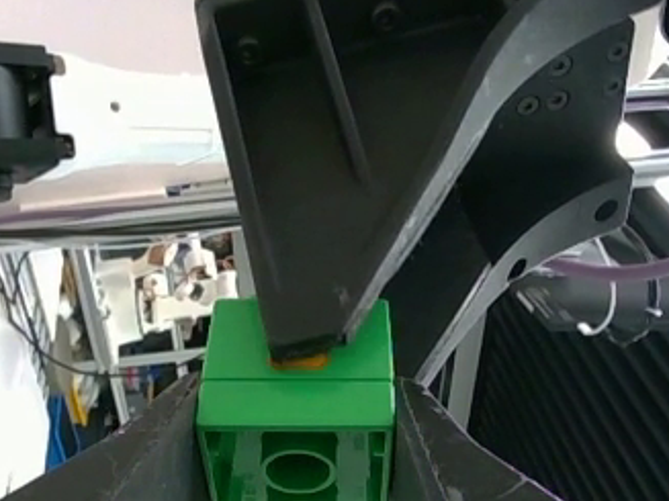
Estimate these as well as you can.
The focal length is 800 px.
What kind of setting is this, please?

It looks like a cluttered indoor workspace or lab.

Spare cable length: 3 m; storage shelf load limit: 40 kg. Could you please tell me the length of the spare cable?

3 m

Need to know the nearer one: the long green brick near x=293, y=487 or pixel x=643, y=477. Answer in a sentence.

The long green brick near x=293, y=487 is the nearer one.

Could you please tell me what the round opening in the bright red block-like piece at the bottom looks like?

That piece is green, not red; its opening is oval.

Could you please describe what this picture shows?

A close-up from a robot's wrist or gripper camera shows black mechanical parts and a bright green block-like piece, with a cluttered room behind them.

